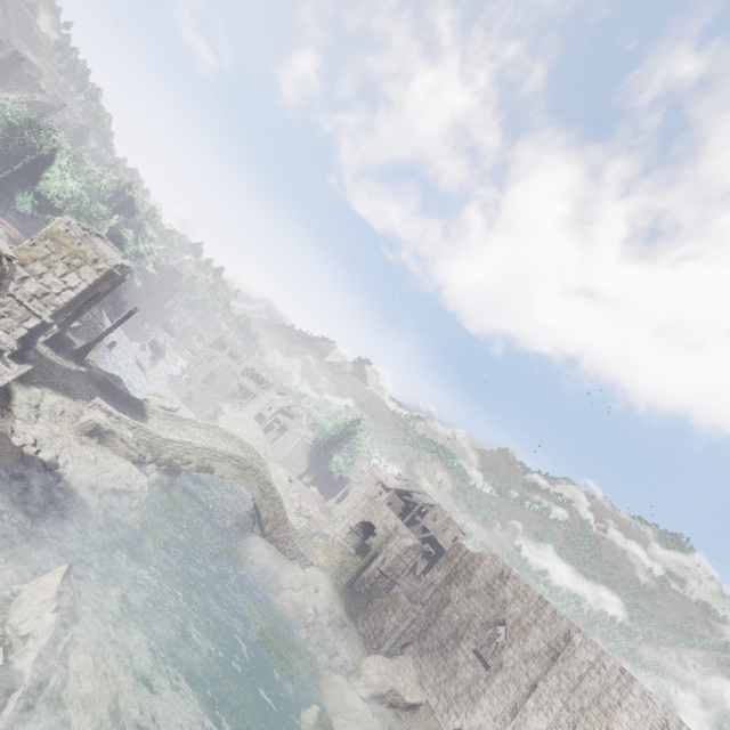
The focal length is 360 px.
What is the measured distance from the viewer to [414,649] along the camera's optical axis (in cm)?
2555

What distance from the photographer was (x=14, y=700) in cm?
818

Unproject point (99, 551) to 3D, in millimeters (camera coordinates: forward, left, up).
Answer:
(14820, 10768, -7572)

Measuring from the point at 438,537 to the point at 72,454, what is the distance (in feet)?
127

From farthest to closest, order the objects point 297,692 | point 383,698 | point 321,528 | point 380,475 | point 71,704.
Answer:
point 380,475 > point 321,528 > point 383,698 > point 297,692 > point 71,704

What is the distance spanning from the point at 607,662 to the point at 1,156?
46.2 m

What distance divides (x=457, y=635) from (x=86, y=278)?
30.2 meters

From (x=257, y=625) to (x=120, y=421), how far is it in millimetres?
13358

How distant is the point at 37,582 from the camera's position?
10664 mm

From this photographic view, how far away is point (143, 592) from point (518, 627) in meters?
21.6

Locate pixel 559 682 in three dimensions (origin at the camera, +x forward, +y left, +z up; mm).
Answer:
(19859, -10581, -17284)

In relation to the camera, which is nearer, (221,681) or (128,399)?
(221,681)

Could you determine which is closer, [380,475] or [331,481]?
[380,475]

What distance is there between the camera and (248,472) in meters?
24.4

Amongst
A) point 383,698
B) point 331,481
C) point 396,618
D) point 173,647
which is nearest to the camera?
point 173,647

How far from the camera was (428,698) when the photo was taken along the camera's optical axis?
23000 mm

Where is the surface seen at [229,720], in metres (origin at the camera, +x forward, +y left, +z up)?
(13.69, 5.07, -13.32)

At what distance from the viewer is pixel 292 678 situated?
17.6m

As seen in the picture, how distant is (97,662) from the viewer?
1095cm

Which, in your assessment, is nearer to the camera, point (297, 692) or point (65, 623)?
point (65, 623)

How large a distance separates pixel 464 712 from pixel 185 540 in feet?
63.2

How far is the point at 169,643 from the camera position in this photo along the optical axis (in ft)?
47.1

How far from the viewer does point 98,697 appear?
10.3 metres
